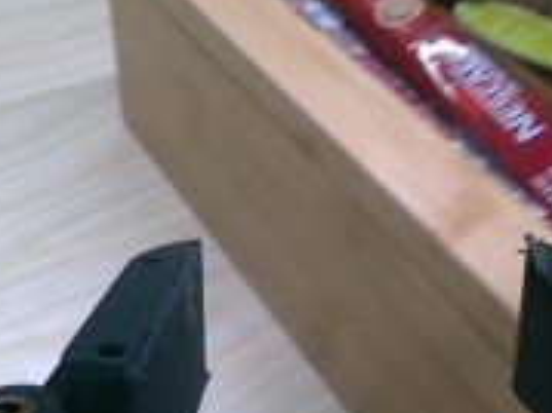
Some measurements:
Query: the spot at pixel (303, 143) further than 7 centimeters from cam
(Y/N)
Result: Y
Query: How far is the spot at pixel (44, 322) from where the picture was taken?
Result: 21.6 centimeters
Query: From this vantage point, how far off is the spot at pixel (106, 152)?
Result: 27.5 centimeters
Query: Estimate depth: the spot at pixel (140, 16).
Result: 23.1 centimeters
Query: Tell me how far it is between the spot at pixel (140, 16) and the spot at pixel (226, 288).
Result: 9.5 centimeters
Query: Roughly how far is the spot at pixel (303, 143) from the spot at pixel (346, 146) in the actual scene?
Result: 1.8 centimeters
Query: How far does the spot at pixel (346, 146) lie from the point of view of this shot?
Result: 15.3 centimeters
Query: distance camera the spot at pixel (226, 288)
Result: 23.0 centimeters
